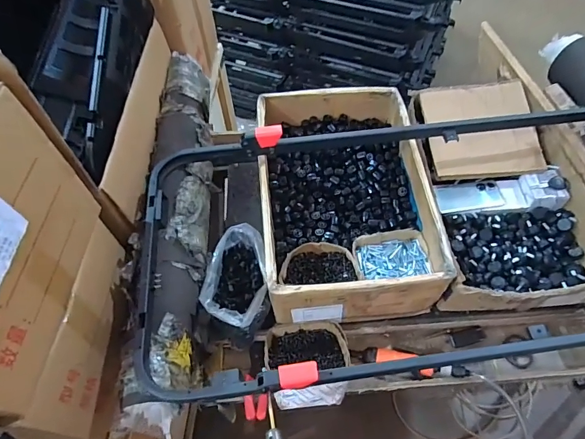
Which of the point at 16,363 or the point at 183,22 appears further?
the point at 183,22

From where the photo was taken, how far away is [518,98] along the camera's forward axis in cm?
99.9

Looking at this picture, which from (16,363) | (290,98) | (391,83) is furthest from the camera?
(391,83)

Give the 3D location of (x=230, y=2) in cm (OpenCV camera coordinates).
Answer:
(-28.0, -99.7, 193.3)

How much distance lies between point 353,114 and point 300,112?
136 mm

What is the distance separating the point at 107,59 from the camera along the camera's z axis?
0.792 metres

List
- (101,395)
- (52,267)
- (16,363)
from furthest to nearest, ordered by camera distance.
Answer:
(101,395), (52,267), (16,363)

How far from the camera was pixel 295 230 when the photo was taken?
2.977 feet

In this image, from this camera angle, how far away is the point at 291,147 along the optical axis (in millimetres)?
996

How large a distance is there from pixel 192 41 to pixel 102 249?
68.2 cm

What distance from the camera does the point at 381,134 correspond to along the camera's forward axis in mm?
971

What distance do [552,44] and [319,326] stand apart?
106.7cm

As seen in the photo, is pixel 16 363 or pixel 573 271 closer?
pixel 16 363

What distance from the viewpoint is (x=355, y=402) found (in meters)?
1.419

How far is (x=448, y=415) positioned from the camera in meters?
1.309

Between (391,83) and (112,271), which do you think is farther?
(391,83)

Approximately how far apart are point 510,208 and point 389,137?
0.331 metres

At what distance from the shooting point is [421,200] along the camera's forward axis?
0.850 metres

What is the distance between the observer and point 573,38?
1096 mm

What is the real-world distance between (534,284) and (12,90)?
93.7 centimetres

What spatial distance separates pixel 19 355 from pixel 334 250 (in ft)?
1.880

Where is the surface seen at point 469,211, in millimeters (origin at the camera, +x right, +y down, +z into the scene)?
(410, -17, 910)

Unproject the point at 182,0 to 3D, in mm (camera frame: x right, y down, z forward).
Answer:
(-272, -545, 1054)
